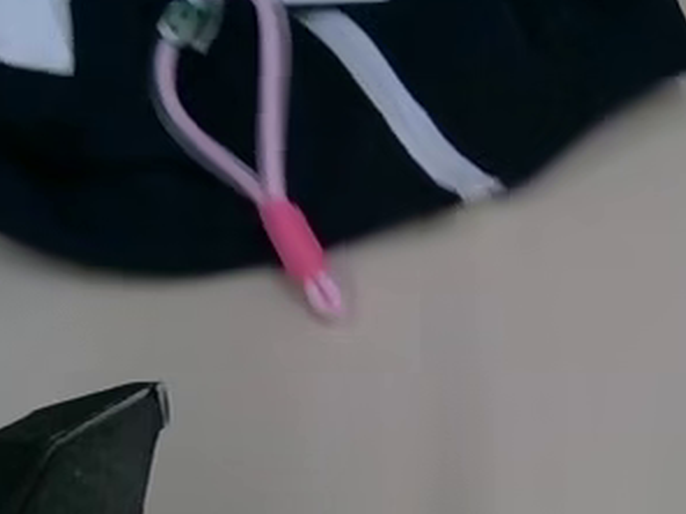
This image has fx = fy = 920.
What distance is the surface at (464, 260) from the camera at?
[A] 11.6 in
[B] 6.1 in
[A]
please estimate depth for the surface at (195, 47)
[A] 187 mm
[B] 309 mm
[B]
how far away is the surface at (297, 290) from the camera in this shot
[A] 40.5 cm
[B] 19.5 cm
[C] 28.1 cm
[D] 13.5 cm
[C]
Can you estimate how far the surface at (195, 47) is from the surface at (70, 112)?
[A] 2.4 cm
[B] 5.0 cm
[B]
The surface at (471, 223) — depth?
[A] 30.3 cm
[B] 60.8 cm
[A]
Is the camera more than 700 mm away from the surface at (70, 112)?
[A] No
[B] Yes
[A]
